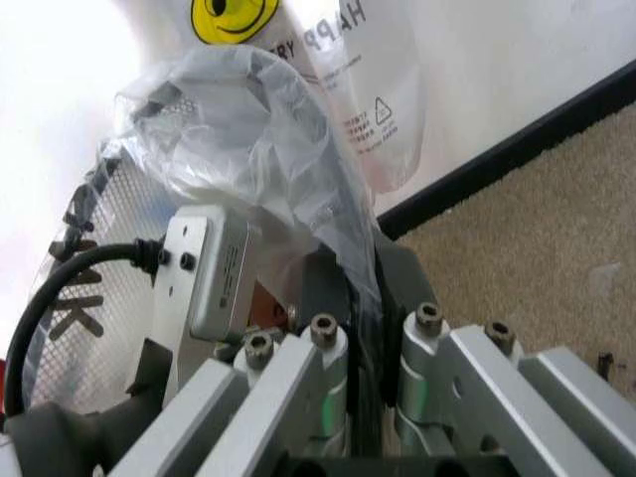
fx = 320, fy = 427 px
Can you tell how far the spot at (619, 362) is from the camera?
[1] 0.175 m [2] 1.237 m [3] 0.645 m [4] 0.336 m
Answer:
4
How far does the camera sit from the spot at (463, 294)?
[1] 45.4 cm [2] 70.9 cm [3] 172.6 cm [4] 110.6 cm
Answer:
1
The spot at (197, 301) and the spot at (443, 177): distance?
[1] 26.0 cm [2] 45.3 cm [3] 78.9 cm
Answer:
2
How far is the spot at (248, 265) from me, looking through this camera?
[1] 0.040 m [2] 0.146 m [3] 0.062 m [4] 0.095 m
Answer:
2
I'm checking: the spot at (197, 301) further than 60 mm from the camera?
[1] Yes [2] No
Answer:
1
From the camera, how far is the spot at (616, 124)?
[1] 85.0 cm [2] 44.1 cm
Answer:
2
